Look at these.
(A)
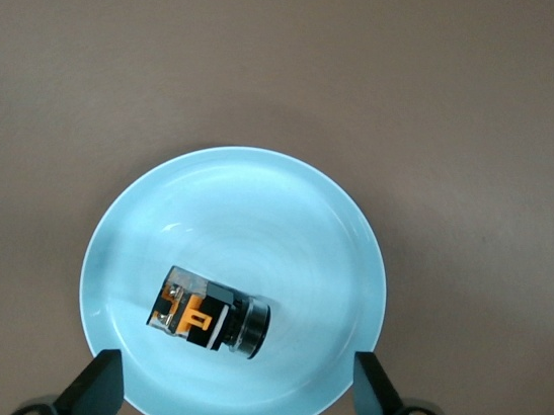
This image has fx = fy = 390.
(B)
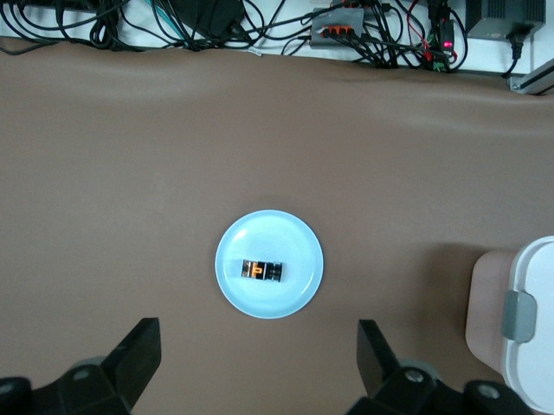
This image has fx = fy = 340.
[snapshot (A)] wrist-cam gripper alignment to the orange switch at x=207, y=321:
0.02 m left; 0.00 m up
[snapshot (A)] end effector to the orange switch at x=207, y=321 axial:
0.06 m
